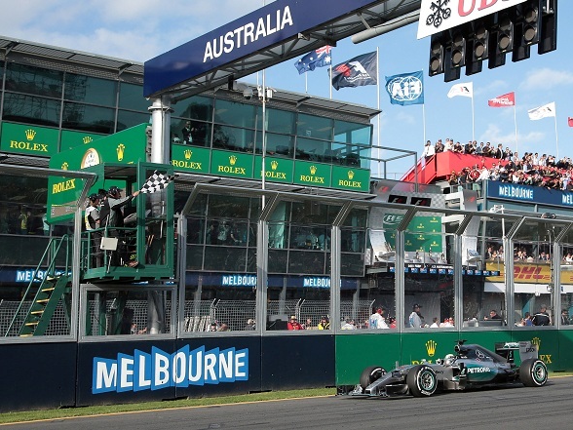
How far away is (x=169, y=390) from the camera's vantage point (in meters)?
15.5

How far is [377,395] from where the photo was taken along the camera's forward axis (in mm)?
15091

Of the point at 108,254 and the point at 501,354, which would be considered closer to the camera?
the point at 108,254

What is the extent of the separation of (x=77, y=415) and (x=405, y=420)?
528 centimetres

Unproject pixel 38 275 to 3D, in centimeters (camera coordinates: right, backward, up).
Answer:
(-430, -1440, -105)

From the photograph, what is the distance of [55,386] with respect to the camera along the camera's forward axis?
560 inches

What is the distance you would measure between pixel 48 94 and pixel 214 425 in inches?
804

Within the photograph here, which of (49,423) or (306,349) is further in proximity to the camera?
(306,349)

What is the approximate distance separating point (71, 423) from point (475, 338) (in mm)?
11216

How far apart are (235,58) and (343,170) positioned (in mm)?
20174

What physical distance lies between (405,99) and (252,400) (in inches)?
942

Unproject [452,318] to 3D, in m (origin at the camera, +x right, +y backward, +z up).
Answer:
(4.02, -20.22, -2.50)

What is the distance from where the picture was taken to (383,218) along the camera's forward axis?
18839 mm

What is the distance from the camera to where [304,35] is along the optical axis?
16490 mm

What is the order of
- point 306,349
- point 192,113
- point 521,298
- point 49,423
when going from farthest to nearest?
point 192,113 → point 521,298 → point 306,349 → point 49,423

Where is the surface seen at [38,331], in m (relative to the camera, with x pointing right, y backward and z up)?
(-4.33, -14.51, -2.02)

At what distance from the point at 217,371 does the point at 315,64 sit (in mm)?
22193

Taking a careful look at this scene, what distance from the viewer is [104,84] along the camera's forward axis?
3050 centimetres

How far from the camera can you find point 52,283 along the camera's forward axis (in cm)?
1482

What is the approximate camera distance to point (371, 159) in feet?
125

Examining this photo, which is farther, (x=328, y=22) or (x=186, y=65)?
(x=186, y=65)

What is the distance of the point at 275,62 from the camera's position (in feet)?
58.6

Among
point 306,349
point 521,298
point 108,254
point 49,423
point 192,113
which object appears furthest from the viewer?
point 192,113
